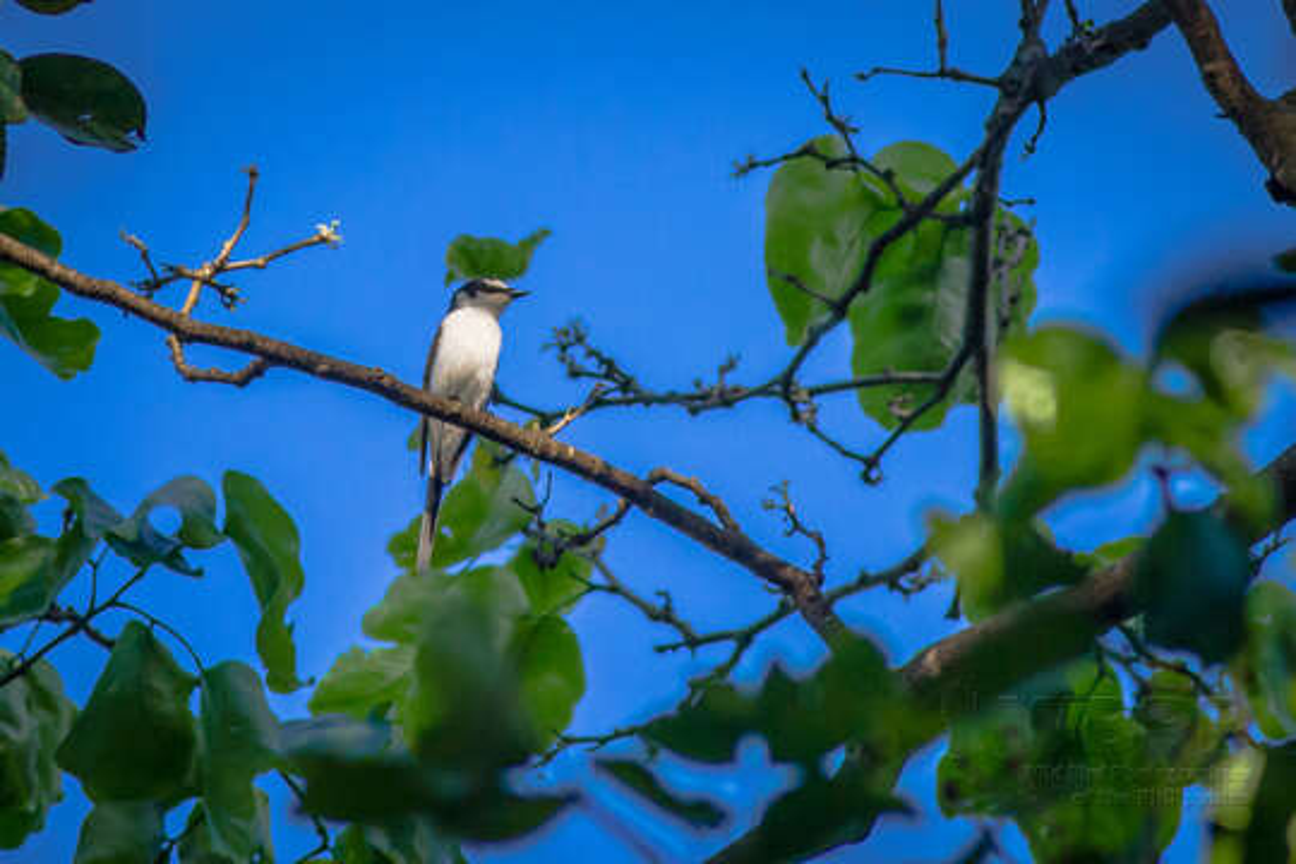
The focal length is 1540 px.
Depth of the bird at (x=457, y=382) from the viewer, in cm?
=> 90.1 cm.
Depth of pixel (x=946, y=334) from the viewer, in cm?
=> 42.1 cm.
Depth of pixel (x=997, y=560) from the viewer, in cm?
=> 24.0 cm.
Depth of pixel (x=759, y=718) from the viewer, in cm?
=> 24.2 cm.
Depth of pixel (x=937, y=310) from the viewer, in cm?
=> 42.3 cm.
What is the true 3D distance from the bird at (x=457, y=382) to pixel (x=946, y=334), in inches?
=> 20.4 in.
